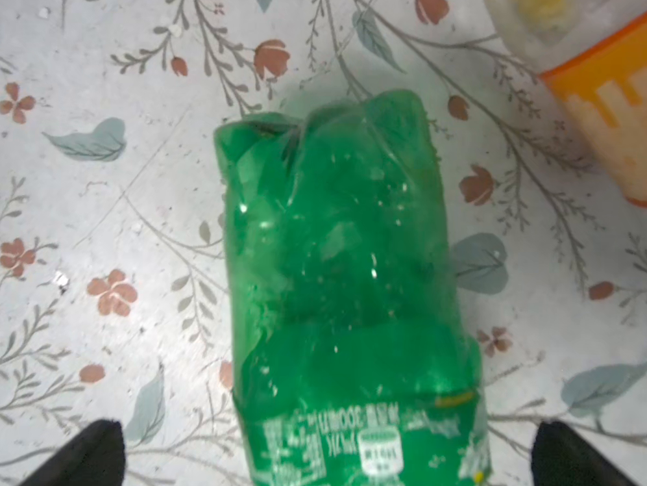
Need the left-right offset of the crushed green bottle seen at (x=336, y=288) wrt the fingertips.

Close to 0.1 inches to the right.

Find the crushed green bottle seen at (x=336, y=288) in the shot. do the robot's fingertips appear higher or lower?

The robot's fingertips are lower in the shot.

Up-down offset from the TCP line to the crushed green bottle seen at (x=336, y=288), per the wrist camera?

Just 0.9 inches up.

